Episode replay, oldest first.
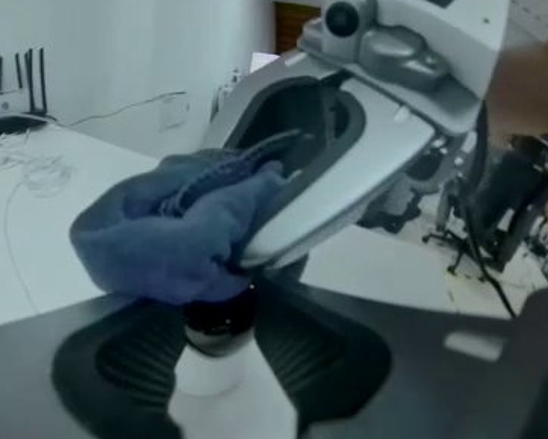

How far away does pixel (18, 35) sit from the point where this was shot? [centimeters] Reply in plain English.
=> Around 27.8 cm.
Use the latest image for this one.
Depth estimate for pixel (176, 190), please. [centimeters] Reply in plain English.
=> Roughly 8.7 cm from the viewpoint.
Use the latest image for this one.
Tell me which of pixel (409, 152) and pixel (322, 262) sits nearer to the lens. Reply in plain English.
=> I'd say pixel (409, 152).
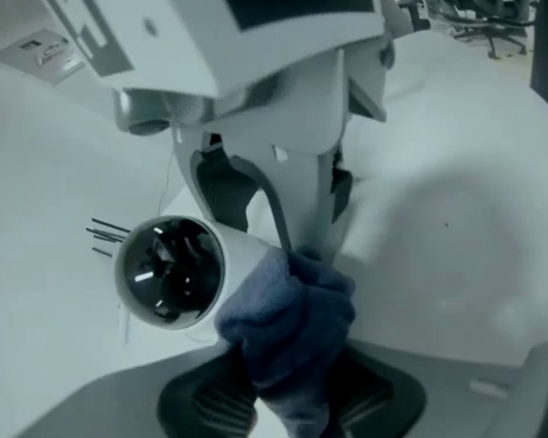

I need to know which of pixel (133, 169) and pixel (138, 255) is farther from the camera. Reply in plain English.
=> It would be pixel (133, 169).
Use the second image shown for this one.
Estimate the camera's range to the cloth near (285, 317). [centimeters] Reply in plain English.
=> Its depth is about 7.5 cm.
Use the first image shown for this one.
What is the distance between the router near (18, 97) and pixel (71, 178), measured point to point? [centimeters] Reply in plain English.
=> About 37.1 cm apart.
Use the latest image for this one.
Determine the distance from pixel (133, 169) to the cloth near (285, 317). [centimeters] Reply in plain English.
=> Roughly 117.1 cm in a straight line.
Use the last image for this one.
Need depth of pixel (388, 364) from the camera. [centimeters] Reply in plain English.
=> Depth: 5.3 cm.
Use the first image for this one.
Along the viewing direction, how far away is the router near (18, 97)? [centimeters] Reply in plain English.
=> I'd estimate 28.7 cm.
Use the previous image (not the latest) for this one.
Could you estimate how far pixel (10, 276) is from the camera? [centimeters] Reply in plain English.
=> 13.8 cm or so.
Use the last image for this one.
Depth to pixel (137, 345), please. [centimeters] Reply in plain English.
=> About 36.7 cm from the camera.
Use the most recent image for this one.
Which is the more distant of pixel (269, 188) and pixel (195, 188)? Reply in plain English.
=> Pixel (195, 188) sits farther back.
